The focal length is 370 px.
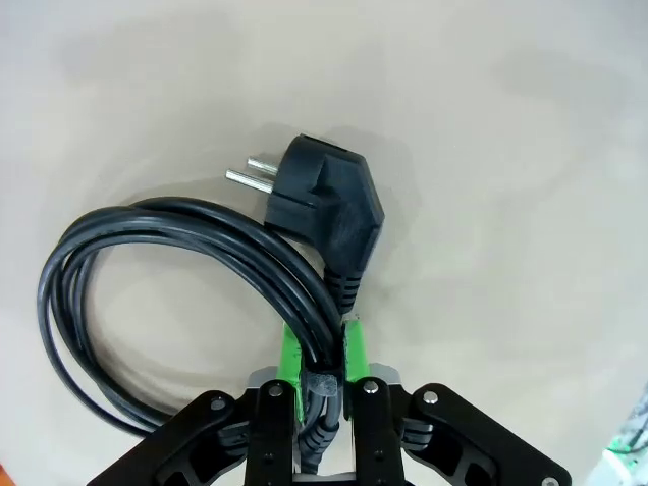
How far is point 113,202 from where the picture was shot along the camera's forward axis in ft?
0.466

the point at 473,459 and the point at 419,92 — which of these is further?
the point at 419,92

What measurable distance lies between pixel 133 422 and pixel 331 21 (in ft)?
0.738

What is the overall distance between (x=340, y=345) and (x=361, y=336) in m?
0.011

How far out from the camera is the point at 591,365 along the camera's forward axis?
7.23 inches

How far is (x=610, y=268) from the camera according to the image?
0.161m

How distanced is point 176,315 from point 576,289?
204 millimetres

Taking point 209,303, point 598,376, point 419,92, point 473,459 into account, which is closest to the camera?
point 473,459

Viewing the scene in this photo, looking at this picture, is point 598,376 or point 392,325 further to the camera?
point 598,376

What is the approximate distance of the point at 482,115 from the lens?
13.5 centimetres

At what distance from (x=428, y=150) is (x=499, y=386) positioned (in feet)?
0.454

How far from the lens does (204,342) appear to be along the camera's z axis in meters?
0.166

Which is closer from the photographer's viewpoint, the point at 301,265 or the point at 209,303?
the point at 301,265

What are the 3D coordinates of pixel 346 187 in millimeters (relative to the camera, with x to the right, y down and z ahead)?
(7, -17, 113)

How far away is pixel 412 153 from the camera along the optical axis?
0.459ft

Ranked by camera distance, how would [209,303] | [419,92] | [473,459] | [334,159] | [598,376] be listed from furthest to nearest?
[598,376] > [209,303] > [419,92] > [334,159] > [473,459]

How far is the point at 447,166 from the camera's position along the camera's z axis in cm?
14.2

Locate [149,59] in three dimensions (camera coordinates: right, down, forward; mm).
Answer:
(-70, -74, 123)

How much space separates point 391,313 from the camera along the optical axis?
6.42 inches

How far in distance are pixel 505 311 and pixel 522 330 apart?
1.9cm

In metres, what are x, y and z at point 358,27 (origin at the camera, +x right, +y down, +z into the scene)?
(0.013, -0.082, 0.123)

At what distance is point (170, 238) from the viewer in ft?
0.408

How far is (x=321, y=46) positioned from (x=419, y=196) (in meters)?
0.071
